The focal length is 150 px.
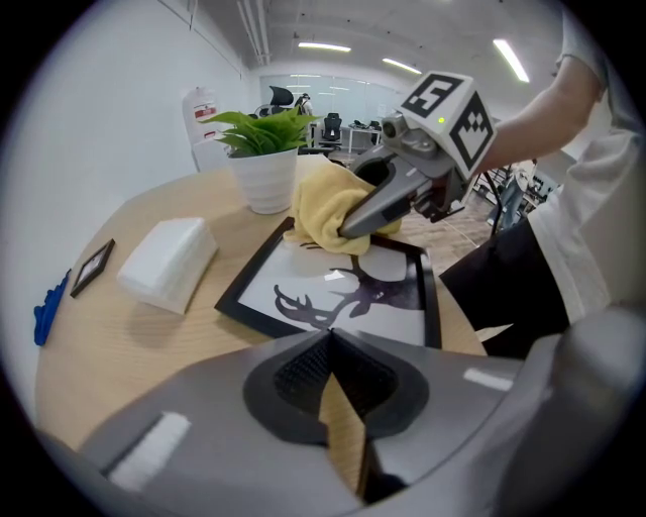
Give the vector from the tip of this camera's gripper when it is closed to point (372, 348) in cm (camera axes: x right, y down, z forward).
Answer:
(1.8, -0.5, -3.9)

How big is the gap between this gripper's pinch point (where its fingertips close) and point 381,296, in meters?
0.058

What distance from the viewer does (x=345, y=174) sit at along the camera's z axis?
14.4 cm

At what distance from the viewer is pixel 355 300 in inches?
5.38

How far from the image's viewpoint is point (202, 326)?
11.5 centimetres

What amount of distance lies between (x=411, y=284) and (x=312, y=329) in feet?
0.368

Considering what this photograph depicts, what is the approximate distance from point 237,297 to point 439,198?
22.5 centimetres

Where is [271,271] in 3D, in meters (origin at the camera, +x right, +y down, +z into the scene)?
(-0.056, 0.015, 0.155)

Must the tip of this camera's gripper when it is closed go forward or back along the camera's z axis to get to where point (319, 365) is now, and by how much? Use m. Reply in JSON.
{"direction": "back", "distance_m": 0.028}

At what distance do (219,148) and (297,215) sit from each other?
155.6 centimetres

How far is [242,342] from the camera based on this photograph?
0.366 ft

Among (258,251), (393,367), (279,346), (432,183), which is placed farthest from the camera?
(258,251)

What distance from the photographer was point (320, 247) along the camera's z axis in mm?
181

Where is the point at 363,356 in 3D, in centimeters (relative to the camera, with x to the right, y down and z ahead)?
(2.0, 5.1, 6.7)

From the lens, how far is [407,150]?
0.392ft

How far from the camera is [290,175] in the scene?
0.207 m

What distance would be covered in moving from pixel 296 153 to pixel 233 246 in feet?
0.523

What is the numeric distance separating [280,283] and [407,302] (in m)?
0.127

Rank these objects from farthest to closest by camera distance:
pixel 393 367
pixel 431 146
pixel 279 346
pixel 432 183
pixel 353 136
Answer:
1. pixel 353 136
2. pixel 432 183
3. pixel 431 146
4. pixel 279 346
5. pixel 393 367

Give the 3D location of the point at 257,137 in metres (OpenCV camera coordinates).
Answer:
(-0.087, -0.156, 0.159)

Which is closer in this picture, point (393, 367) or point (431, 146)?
point (393, 367)

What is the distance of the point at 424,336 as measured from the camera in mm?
111

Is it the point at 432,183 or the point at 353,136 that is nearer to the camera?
the point at 432,183

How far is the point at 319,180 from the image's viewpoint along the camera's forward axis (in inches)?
5.51

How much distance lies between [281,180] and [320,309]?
18.2 cm

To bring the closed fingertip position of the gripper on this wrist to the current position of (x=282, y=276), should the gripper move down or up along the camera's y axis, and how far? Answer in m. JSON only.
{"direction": "up", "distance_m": 0.034}

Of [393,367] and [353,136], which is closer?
[393,367]
